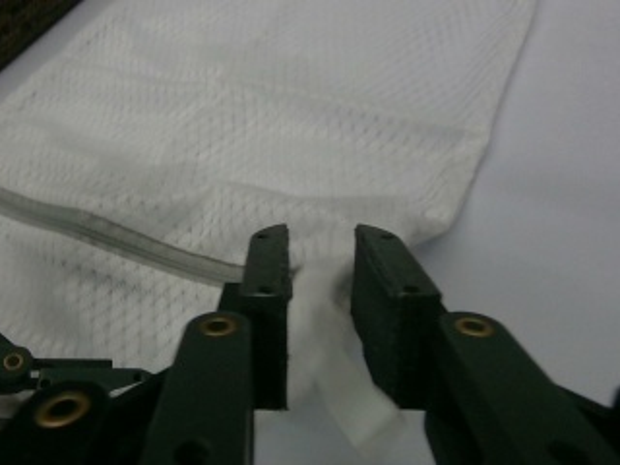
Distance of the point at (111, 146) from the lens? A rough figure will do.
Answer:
About 9 in.
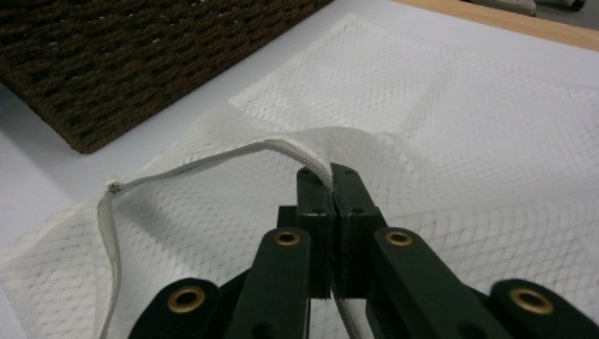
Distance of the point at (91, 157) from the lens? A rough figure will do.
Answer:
About 9 in.
